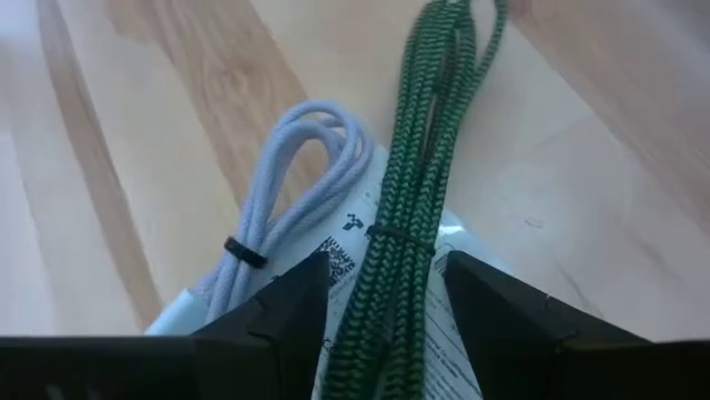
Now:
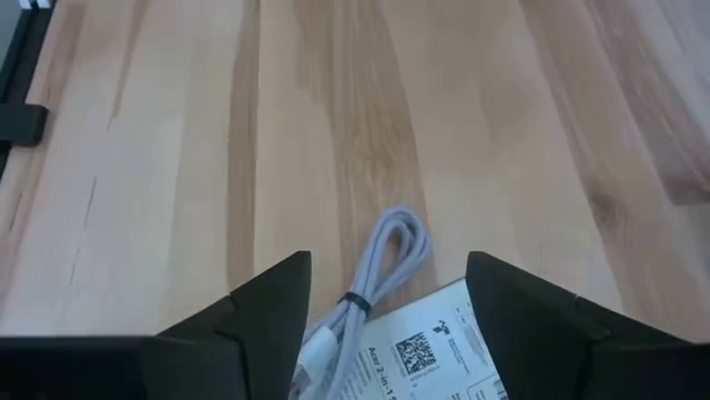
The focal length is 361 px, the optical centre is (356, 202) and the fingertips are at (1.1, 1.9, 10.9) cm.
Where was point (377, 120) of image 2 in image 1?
[219, 27]
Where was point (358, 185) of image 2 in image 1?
[224, 106]
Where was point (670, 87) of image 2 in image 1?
out of view
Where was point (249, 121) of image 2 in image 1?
[74, 86]
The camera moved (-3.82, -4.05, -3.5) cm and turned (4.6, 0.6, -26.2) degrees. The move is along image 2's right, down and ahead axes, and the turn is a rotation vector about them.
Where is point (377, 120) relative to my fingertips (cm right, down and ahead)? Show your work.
Same point in image 1: (219, 27)
Lens distortion: small
Without the rotation = (219, 27) rotated by (-4.6, -0.6, 26.2) degrees = (302, 19)
Parallax in y = 19 - 120 = -101 px
Pixels from centre = 19 - 202 = -183 px
Depth = (focal length · move down - pixels from centre · move ahead) / parallax = (361 · (-4.05) - (-183) · (-3.5)) / (-101) = (-1462.05 - 640.5) / (-101) = -2102.55 / (-101) = 20.8 cm
Right of the camera = (x - centre x) · depth / focal length = (377 - 356) · 20.8 / 361 = 1.2 cm
Down from the camera = (y - centre y) · depth / focal length = (120 - 202) · 20.8 / 361 = -4.7 cm
Offset = (right, down, depth) - fingertips = (1.2, -4.7, 20.8) - (1.1, 1.9, 10.9) = (0.1, -6.6, 9.9) cm
Between the fingers? no
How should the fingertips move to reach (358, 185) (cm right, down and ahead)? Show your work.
Same point in image 1: (224, 106)
Lens distortion: small
Without the rotation = (224, 106) rotated by (-4.6, -0.6, 26.2) degrees = (271, 87)
Parallax in y = 87 - 185 = -98 px
Pixels from centre = 87 - 202 = -115 px
Depth = (focal length · move down - pixels from centre · move ahead) / parallax = (361 · (-4.05) - (-115) · (-3.5)) / (-98) = (-1462.05 - 402.5) / (-98) = -1864.55 / (-98) = 19.0 cm
Right of the camera = (x - centre x) · depth / focal length = (358 - 356) · 19.0 / 361 = 0.1 cm
Down from the camera = (y - centre y) · depth / focal length = (185 - 202) · 19.0 / 361 = -0.9 cm
Offset = (right, down, depth) - fingertips = (0.1, -0.9, 19.0) - (1.1, 1.9, 10.9) = (-1.0, -2.8, 8.1) cm
Between the fingers? no
